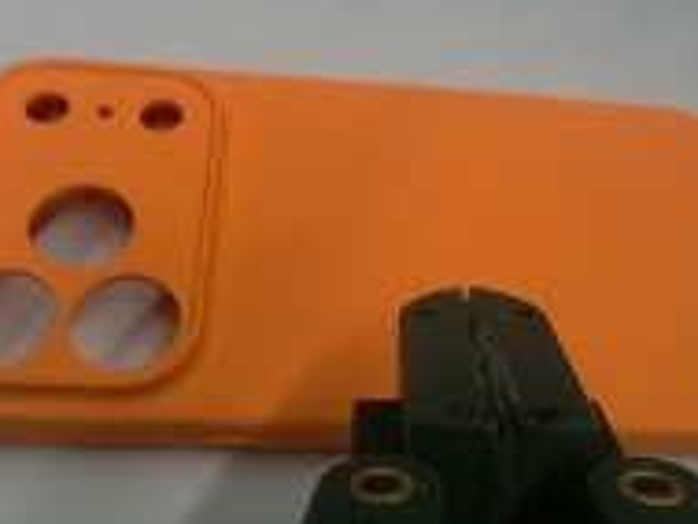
A straight line from the surface at column 574, row 326 to the surface at column 264, row 330 would be 5.4 centimeters long.
A straight line from the surface at column 644, row 94 to the surface at column 252, row 466 would be 12.8 centimeters long.
A straight line from the surface at column 249, row 319 to the surface at column 404, row 252 would be 3.1 centimeters long.
Comparing the surface at column 404, row 252 with the surface at column 441, row 68, the nearer to the camera is the surface at column 404, row 252.
Between the surface at column 252, row 466 and the surface at column 644, row 94, the object deeper in the scene is the surface at column 644, row 94.
